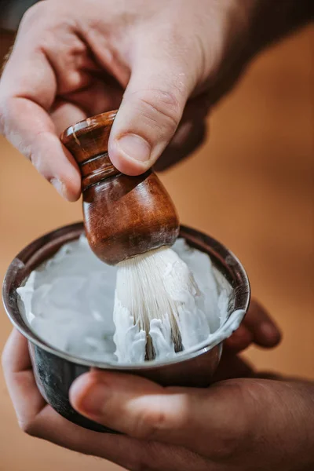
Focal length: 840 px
the shaving brush near (131, 241) measured length = 10 cm.
required jaw opening for the wooden brush handle near (118, 198) = 3 cm.
the wooden brush handle near (118, 198) long side = 6 cm.
the white bristles near (154, 300) est. width = 3 cm.
gripper opening for the shaving brush near (131, 241) = 3 cm.
the shaving brush near (131, 241)–the wooden brush handle near (118, 198) distance = 2 cm.
